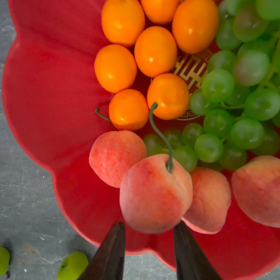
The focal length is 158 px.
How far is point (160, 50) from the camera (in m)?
0.110
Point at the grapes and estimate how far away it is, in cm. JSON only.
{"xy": [244, 101], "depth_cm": 10.0}
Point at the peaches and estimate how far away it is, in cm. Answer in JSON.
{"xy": [276, 191], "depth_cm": 8.1}
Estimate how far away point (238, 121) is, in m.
0.100
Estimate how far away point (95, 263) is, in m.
0.063
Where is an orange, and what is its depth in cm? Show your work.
Position in the image: (154, 50)
Edge pixels: (134, 58), (176, 43)
Size in the image = sqrt((176 - 134)^2 + (58 - 43)^2) = 45 px
Physical size: about 3.1 cm
Distance = focal length * physical size / size in the image = 158 * 3.1 / 45 = 10.9 cm
